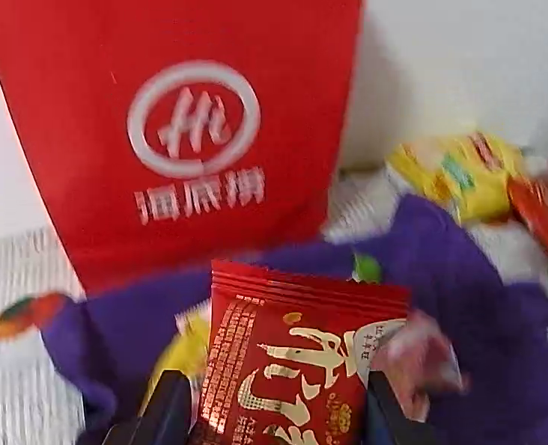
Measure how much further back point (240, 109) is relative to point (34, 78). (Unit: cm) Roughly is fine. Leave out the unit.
7
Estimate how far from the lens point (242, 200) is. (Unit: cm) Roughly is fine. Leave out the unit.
35
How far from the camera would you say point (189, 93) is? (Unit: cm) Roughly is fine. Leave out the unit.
27
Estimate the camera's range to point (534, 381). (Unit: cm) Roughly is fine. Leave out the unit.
29
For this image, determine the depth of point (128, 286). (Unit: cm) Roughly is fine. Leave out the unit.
33
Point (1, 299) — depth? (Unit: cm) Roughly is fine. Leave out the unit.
36
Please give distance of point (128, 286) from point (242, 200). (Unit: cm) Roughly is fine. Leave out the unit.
11
